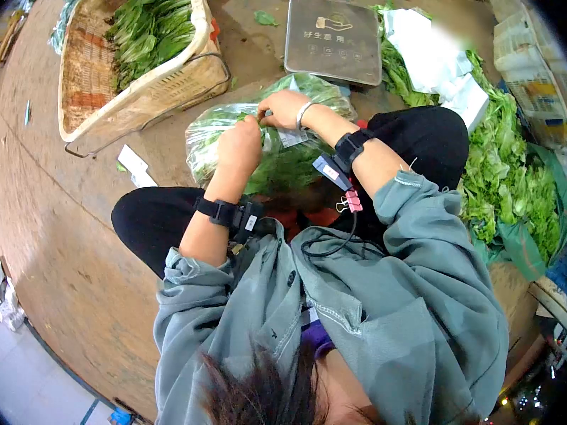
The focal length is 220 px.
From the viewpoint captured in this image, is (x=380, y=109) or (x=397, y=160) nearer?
(x=397, y=160)

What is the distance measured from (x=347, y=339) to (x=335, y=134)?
259 millimetres

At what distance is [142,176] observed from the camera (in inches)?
27.18

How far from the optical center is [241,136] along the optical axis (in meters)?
0.323

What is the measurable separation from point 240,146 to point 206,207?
10.7cm

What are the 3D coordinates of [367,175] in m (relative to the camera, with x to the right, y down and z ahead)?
(0.114, -0.050, 0.279)

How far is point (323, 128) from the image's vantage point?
11.87 inches

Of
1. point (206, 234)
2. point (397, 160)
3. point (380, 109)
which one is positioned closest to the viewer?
point (397, 160)

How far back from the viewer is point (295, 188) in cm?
48.8

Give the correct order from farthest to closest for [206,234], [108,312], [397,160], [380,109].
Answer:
[108,312]
[380,109]
[206,234]
[397,160]

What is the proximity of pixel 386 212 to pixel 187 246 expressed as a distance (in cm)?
28.2

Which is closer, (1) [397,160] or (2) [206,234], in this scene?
(1) [397,160]

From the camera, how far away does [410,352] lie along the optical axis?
0.402 feet

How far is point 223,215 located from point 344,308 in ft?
0.710

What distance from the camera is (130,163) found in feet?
2.195

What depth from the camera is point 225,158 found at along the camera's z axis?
0.322 meters

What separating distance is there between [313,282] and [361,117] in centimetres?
60.1

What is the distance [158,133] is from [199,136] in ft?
1.154

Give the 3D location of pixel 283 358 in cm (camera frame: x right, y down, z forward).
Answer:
(0.2, 13.2, 16.5)

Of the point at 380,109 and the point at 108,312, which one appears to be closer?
the point at 380,109

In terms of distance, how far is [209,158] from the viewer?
42.7 centimetres

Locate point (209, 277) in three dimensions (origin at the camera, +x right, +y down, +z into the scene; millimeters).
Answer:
(-103, 91, 282)

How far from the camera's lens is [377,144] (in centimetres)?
27.1
